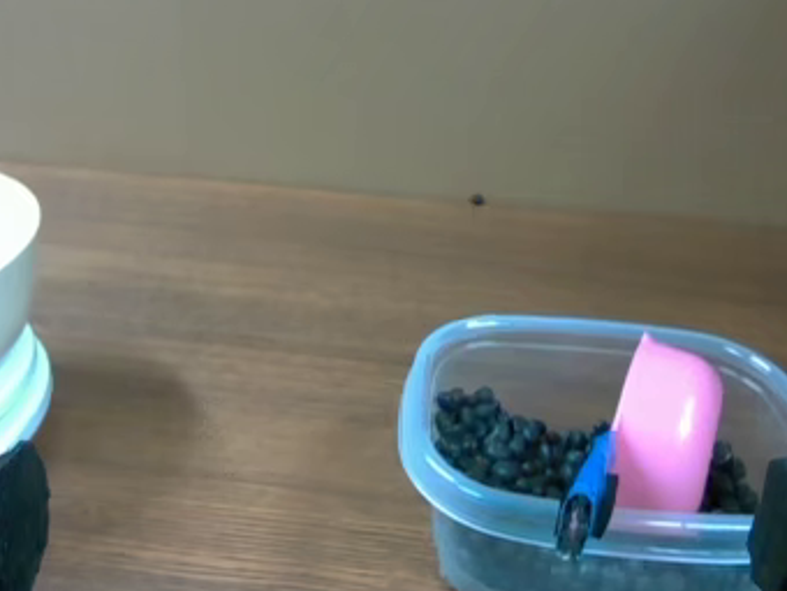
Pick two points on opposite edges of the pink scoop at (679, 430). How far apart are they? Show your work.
Physical size ≈ 3.6 cm
Edge pixels: (617, 417), (715, 438)
Size in pixels = √((715 - 617)² + (438 - 417)²) = 100 px
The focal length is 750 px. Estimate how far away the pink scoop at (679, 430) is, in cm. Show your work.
Distance = focal length × physical size / size in pixels = 750 × 3.6 / 100 = 27.0 cm
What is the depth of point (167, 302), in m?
0.466
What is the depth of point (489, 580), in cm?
27.1
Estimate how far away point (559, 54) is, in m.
0.582
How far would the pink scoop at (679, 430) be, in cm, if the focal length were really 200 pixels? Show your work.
Distance = focal length × physical size / size in pixels = 200 × 3.6 / 100 = 7.2 cm
